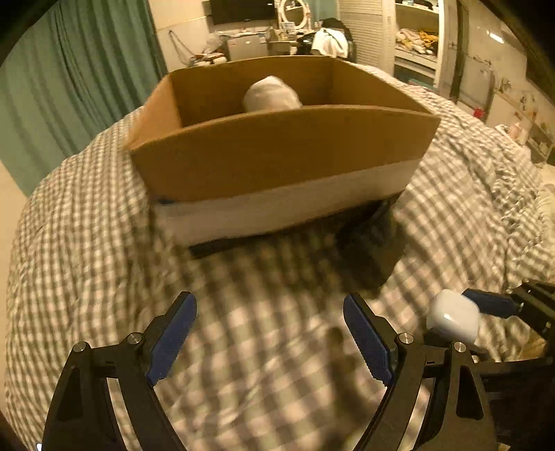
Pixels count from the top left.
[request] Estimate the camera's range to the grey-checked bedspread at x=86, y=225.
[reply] about 22.6 cm
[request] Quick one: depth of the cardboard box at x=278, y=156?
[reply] about 10.3 cm
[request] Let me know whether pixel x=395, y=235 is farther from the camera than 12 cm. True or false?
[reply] true
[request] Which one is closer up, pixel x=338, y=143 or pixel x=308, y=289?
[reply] pixel x=338, y=143
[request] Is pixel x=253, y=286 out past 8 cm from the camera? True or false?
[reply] true
